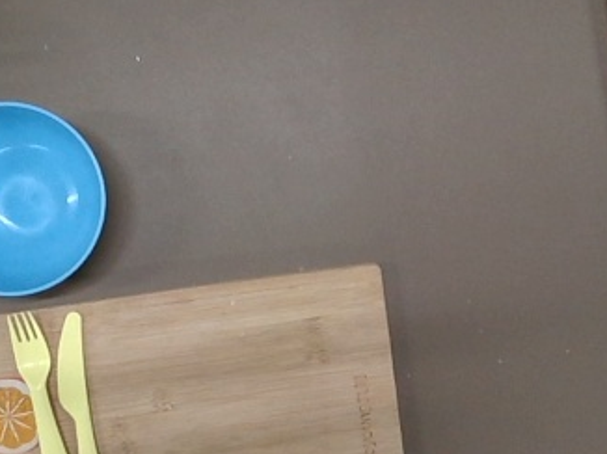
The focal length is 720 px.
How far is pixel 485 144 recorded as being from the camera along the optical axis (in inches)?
22.62

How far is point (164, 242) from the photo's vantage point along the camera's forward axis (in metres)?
0.555

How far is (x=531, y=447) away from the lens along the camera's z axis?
580 mm

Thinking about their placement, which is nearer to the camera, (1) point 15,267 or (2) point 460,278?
(1) point 15,267

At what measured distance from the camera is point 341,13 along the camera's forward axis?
56.4 cm

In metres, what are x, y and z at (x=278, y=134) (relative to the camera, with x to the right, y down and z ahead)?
(-0.020, -0.071, 0.561)

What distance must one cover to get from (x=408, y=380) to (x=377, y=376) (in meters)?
0.032

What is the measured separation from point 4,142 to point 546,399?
0.463 meters

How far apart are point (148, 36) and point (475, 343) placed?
0.350 metres

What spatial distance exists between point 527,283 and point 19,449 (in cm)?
41.4

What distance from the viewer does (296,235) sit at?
563 millimetres

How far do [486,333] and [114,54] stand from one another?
36.3 cm

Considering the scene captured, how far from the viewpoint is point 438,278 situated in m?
0.573

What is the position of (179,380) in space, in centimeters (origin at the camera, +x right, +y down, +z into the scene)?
(-9.4, 11.7, 54.2)

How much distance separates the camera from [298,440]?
0.550 metres

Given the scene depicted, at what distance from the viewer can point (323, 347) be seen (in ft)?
1.806

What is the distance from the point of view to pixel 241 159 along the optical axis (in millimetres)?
559

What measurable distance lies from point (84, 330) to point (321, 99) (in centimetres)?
25.2

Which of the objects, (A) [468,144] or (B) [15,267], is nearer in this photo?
(B) [15,267]

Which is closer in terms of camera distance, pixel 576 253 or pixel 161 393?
pixel 161 393

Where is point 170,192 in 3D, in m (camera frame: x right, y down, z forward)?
(-0.103, -0.026, 0.555)
